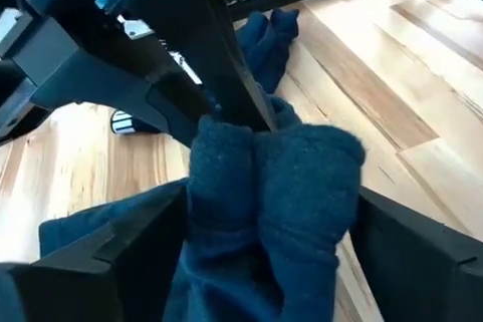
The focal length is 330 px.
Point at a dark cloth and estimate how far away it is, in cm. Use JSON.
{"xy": [272, 183], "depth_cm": 9.2}
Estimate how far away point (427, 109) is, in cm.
29.7
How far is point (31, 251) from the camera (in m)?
0.28
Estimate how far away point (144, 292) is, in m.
0.07
